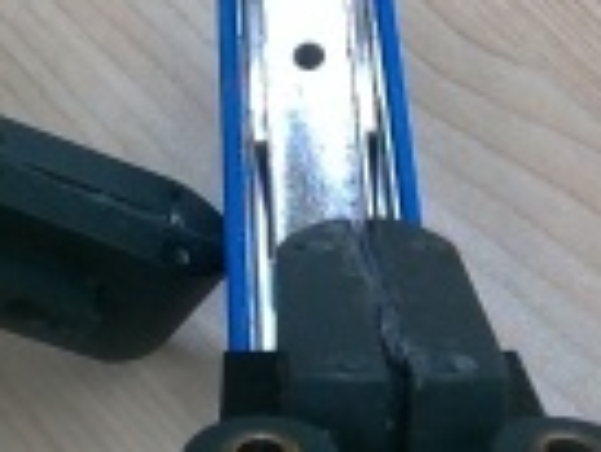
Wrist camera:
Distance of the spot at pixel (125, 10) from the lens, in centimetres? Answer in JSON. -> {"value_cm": 19.2}
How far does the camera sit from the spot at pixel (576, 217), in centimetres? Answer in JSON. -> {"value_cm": 16.3}
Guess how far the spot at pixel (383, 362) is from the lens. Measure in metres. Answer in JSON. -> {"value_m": 0.079}
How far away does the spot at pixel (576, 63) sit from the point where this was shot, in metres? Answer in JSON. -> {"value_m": 0.180}
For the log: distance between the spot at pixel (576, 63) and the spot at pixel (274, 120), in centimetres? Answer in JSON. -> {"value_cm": 9.0}
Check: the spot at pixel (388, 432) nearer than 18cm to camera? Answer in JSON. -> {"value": true}
